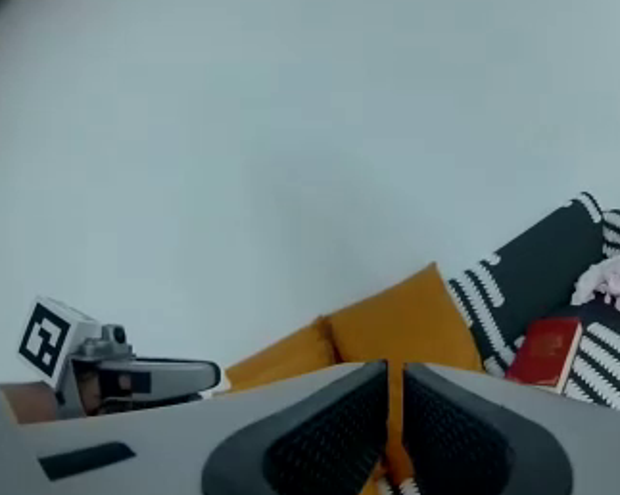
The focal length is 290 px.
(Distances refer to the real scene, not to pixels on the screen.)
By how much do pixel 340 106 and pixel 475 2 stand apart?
25.87 inches

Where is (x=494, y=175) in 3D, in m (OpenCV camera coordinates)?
(0.613, -0.242, 0.825)

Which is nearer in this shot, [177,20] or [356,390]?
[356,390]

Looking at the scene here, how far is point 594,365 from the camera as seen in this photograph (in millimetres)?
506

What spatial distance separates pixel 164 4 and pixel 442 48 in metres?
0.982

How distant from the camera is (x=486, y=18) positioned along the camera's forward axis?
721mm

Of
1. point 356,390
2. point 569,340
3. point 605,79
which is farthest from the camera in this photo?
point 605,79

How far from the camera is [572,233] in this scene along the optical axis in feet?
2.485

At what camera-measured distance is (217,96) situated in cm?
86.2

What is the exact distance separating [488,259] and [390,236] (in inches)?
14.02

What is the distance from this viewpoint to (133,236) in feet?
3.161

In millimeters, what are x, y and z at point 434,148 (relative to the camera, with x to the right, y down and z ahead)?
(388, -318, 831)

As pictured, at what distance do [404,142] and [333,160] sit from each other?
231mm

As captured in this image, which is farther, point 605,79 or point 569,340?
point 605,79

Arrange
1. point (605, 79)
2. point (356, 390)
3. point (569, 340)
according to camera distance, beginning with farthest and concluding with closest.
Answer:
point (605, 79)
point (569, 340)
point (356, 390)

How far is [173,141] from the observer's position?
35.37 inches

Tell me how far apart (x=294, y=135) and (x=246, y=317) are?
1.963ft

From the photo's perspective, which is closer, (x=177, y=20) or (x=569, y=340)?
(x=569, y=340)

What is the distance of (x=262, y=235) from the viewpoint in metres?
0.925

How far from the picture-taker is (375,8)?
30.06 inches

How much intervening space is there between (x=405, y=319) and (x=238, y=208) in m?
0.602

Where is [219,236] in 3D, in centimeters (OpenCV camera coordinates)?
(-28.3, -3.1, 93.8)

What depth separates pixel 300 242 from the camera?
0.919m
